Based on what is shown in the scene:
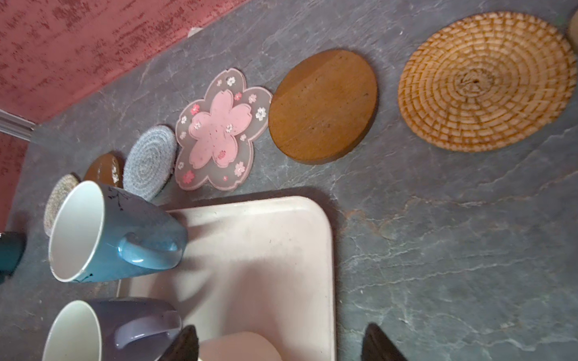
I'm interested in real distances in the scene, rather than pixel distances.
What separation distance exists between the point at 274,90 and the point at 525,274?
10.26 inches

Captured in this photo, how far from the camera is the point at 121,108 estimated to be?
462 mm

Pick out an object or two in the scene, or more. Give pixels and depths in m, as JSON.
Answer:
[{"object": "pink flower", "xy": [219, 131], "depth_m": 0.329}, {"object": "brown disc", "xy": [323, 106], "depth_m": 0.261}, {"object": "wicker disc", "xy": [486, 81], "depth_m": 0.211}]

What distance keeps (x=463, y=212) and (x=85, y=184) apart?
1.022 ft

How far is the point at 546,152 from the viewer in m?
0.187

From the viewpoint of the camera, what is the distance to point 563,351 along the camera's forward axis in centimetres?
15.7

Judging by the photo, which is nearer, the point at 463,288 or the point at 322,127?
the point at 463,288

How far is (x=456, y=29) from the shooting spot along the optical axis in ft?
0.761

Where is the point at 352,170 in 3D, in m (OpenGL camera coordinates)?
(0.055, 0.008, -0.243)

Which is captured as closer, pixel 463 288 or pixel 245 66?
pixel 463 288

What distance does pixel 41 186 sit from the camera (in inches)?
20.94

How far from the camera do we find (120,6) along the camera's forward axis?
405mm

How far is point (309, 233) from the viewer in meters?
0.241

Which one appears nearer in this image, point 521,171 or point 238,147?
point 521,171

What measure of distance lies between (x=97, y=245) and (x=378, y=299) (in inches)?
8.72

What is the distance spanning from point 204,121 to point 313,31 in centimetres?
16.4

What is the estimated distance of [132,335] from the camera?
20.4 cm

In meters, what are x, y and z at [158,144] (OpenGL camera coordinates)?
(-0.183, 0.047, -0.372)
